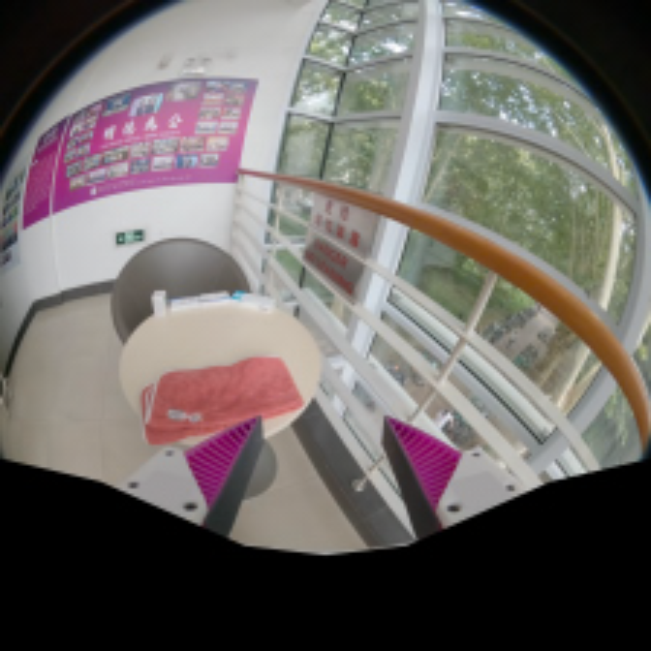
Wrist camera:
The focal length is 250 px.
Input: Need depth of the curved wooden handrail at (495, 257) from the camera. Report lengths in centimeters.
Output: 38 centimetres.
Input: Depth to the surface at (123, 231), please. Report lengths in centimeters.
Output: 175 centimetres.
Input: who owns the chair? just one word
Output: unknown
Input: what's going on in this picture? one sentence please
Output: a gripper with two purple-lined fingers is facing a round table with a folded reddish cloth on it, next to a railing and tall windows with trees outside.
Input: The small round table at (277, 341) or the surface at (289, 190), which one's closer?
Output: The small round table at (277, 341).
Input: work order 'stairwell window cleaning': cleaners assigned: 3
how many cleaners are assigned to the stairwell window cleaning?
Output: 3 cleaners are assigned to it.
